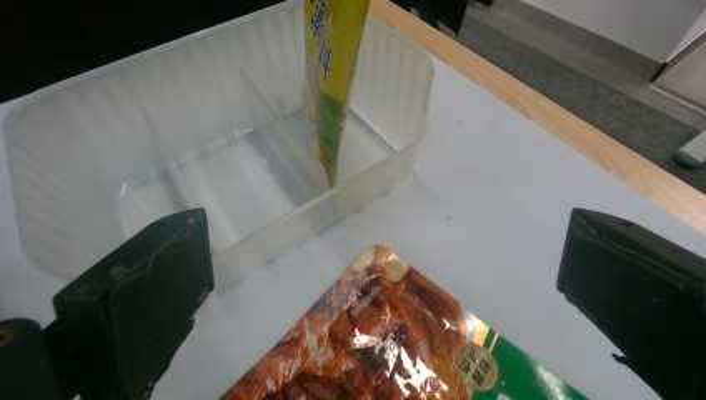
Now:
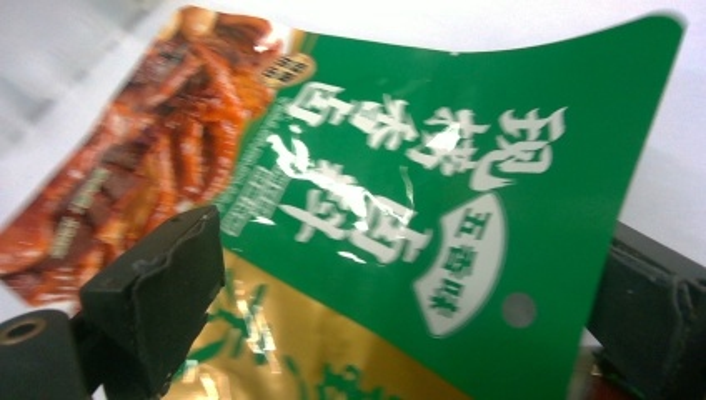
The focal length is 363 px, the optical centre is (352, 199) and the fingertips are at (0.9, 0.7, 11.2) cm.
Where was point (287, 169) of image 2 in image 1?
out of view
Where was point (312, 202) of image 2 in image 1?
out of view
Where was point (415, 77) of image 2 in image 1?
out of view
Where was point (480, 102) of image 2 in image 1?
out of view
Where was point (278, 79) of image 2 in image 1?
[471, 376]
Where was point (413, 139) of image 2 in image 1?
out of view
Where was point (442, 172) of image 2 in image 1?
out of view
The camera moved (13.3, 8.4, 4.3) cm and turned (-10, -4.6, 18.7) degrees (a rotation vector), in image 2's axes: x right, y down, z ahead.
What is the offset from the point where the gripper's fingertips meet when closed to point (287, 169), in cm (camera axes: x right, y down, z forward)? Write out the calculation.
In image 1: out of view, so can't triangulate
Estimated depth: about 13.3 cm
Right of the camera = (x - centre x) * depth / focal length = (287 - 352) * 13.3 / 363 = -2.4 cm
Down from the camera = (y - centre y) * depth / focal length = (169 - 199) * 13.3 / 363 = -1.1 cm
Offset = (right, down, depth) - fingertips = (-2.4, -1.1, 13.3) - (0.9, 0.7, 11.2) = (-3.3, -1.8, 2.1) cm
Is that point where the fingertips would close? no
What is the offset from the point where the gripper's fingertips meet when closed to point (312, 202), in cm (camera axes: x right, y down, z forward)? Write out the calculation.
In image 1: out of view, so can't triangulate
Estimated depth: about 12.5 cm
Right of the camera = (x - centre x) * depth / focal length = (312 - 352) * 12.5 / 363 = -1.4 cm
Down from the camera = (y - centre y) * depth / focal length = (202 - 199) * 12.5 / 363 = 0.1 cm
Offset = (right, down, depth) - fingertips = (-1.4, 0.1, 12.5) - (0.9, 0.7, 11.2) = (-2.3, -0.6, 1.3) cm
Is that point where the fingertips would close? maybe
